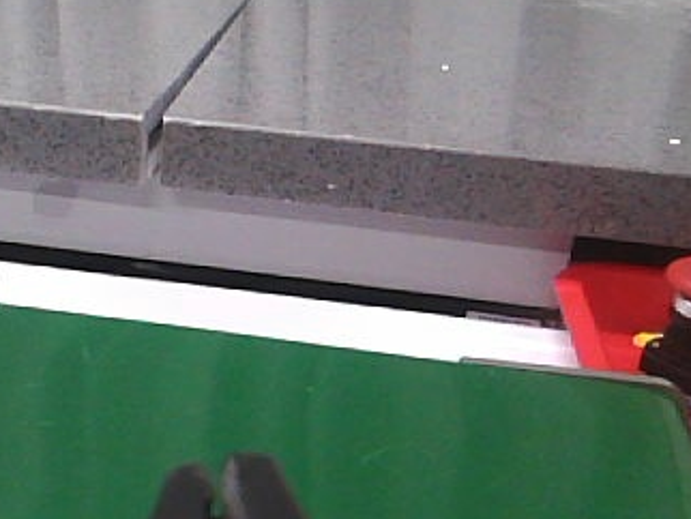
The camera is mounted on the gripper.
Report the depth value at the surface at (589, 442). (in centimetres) 35.7cm
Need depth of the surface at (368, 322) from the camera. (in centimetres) 55.8cm
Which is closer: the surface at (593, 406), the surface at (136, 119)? the surface at (593, 406)
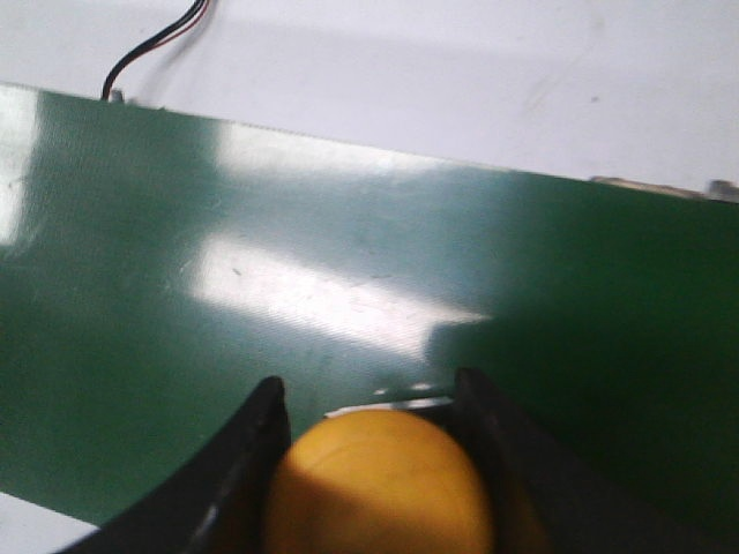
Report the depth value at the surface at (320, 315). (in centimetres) 19.1cm
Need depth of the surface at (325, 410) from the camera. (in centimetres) 18.8cm
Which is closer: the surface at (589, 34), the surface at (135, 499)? the surface at (135, 499)
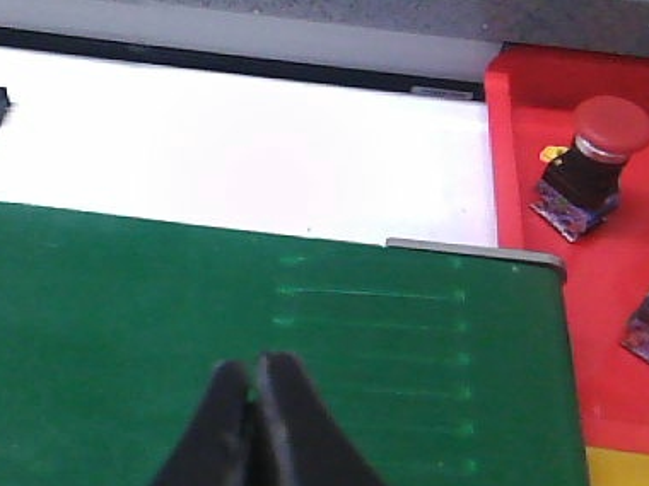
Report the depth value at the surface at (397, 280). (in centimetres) 36.5cm
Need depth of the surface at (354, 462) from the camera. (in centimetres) 8.6cm
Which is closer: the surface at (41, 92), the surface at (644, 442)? the surface at (644, 442)
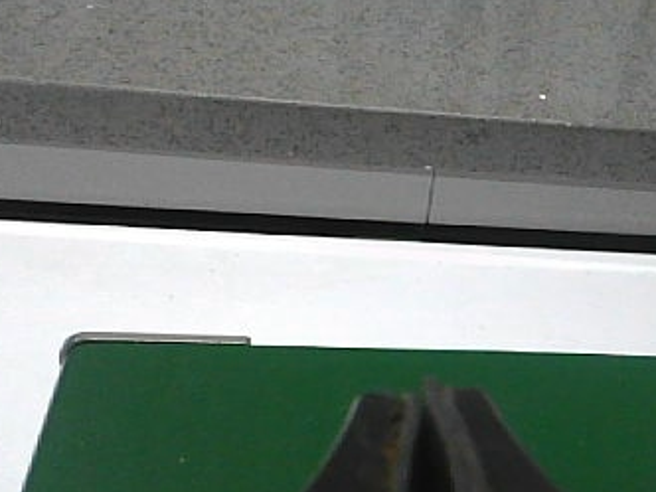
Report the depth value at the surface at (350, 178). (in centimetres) 60.2cm
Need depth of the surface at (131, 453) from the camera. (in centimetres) 38.0cm
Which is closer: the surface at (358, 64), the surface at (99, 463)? the surface at (99, 463)
